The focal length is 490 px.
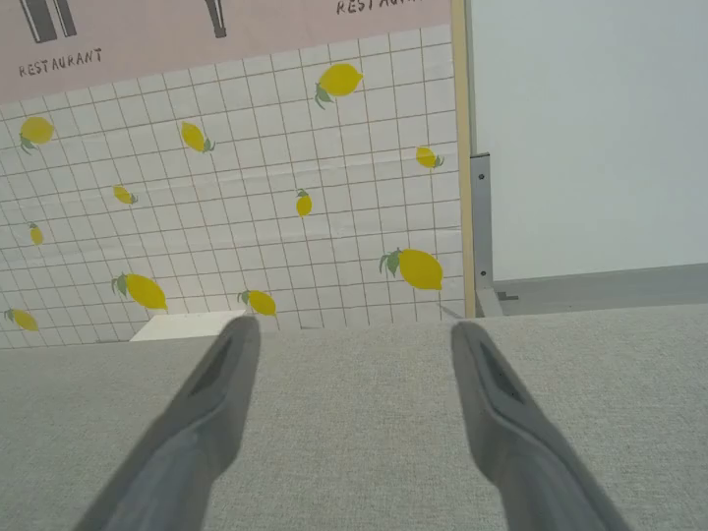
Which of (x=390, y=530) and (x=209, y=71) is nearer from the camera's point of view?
(x=390, y=530)

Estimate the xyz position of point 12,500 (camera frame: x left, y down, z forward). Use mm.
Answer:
(212, 146, 282)

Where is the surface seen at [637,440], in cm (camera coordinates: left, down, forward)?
(-15.8, 9.7, 26.6)

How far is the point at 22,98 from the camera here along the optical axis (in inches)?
34.39

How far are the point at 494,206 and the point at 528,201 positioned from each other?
0.225 ft

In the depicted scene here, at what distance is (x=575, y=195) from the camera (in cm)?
99.8

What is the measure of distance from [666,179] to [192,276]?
3.163ft

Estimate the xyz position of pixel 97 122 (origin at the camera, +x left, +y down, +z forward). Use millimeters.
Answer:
(468, -263, 875)

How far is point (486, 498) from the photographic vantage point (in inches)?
9.49

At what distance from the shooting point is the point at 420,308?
0.937m

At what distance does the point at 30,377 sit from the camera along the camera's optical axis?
0.431 metres

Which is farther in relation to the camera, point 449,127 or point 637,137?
point 637,137

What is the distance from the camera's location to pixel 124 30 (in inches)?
31.83

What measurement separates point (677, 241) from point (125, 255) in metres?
1.139

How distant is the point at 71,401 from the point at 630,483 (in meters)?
0.395

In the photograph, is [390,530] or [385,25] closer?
[390,530]

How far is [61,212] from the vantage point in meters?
0.959

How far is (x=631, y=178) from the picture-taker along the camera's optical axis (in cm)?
97.3

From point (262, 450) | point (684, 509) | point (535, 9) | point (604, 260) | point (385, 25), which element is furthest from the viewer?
point (604, 260)

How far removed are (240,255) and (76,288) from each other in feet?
1.307

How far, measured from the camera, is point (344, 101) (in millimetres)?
811

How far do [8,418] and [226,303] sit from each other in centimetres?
62.6

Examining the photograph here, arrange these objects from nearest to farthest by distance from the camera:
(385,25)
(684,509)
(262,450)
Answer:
(684,509) → (262,450) → (385,25)
